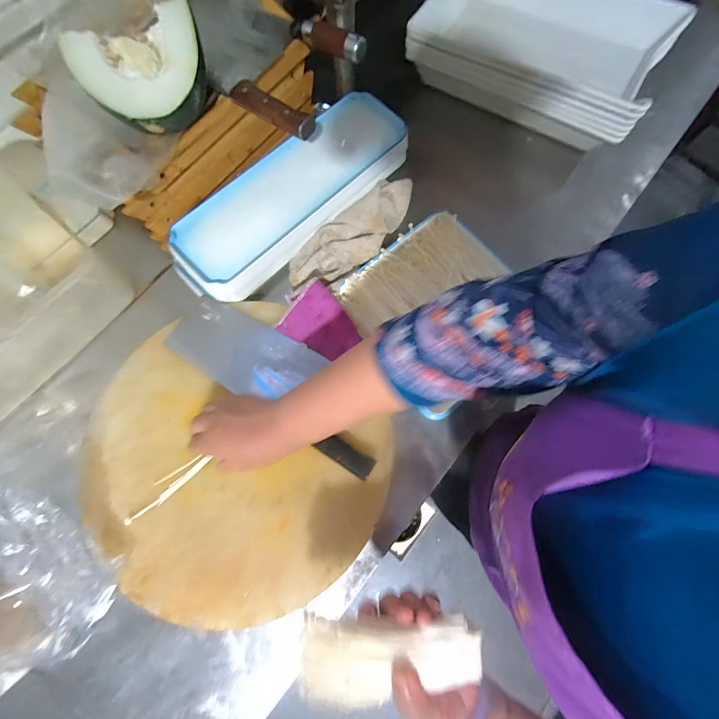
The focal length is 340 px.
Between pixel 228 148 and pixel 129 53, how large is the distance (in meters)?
0.14

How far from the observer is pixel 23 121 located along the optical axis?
51.1 cm

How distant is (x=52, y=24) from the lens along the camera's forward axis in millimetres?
469

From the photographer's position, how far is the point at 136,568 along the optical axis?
41.6cm

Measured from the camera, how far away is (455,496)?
3.644 ft

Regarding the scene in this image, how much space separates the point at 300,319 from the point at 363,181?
26.4 cm

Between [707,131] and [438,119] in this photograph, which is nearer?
[438,119]

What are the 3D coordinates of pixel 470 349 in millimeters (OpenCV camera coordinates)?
(89, -9, 274)

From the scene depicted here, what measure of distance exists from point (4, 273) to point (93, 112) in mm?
264

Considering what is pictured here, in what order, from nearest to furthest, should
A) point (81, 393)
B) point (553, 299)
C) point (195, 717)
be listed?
point (553, 299) → point (195, 717) → point (81, 393)

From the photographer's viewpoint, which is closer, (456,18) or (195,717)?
(195,717)

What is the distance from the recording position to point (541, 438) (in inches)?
11.47

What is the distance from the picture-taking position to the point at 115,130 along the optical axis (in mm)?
450

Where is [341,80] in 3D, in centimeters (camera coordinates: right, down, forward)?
(-3.1, -47.8, 57.8)

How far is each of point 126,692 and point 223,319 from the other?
1.543 ft

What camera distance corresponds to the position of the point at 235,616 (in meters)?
0.40

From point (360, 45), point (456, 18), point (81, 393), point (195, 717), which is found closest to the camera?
point (195, 717)

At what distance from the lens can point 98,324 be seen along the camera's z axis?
1.657ft

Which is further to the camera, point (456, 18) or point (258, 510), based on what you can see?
point (456, 18)

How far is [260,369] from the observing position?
47.6 cm

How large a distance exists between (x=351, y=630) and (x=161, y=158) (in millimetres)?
575

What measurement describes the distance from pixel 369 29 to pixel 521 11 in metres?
0.30

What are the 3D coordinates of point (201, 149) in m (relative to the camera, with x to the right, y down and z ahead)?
(-0.228, -0.305, 0.490)
